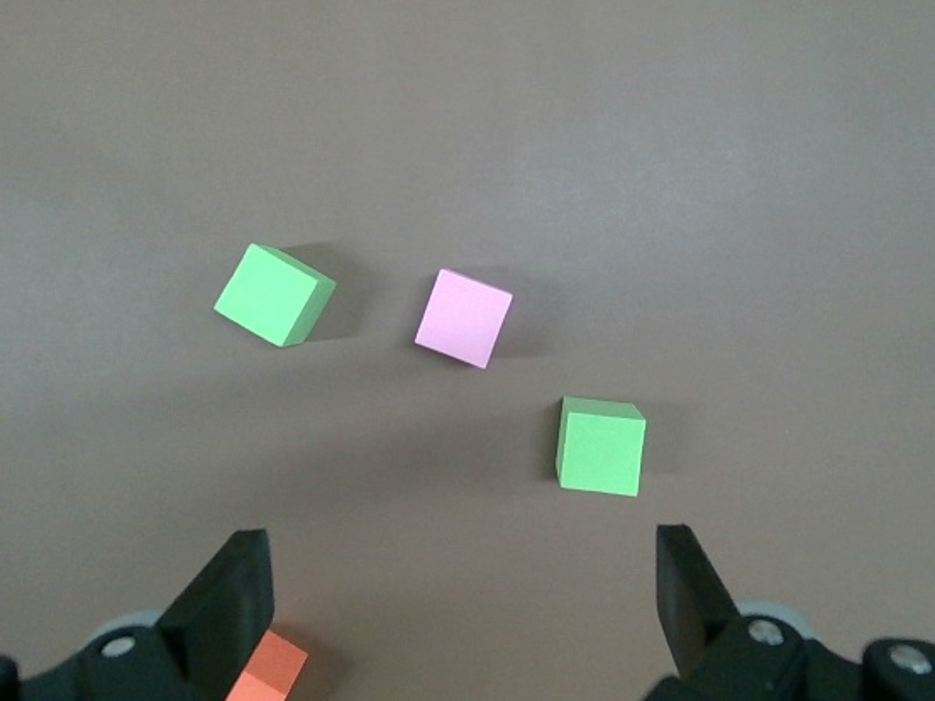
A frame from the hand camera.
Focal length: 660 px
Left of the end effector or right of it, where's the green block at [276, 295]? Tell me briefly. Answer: Looks like left.
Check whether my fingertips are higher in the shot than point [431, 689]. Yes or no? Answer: Yes.
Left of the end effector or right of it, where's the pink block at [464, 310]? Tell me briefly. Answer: Looks like left.
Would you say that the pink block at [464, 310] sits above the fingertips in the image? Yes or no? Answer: Yes.
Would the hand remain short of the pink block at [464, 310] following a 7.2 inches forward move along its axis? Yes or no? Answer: Yes.
